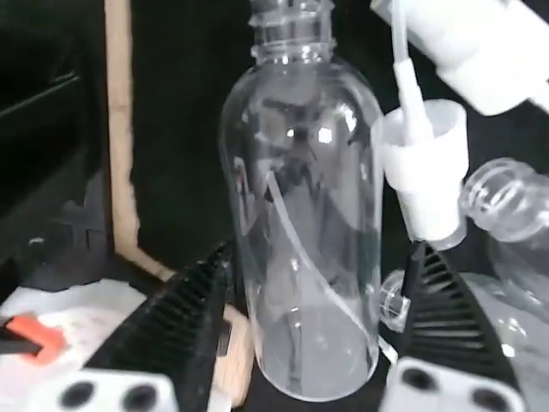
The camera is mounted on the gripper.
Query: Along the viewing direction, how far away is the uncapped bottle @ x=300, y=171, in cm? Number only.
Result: 9.3
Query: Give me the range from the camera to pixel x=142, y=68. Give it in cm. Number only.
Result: 11.6
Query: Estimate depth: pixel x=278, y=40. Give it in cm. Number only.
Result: 8.7
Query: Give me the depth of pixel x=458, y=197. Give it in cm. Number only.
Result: 11.3
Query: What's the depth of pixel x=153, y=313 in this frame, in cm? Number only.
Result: 10.1
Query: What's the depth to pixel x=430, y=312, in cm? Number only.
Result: 8.9
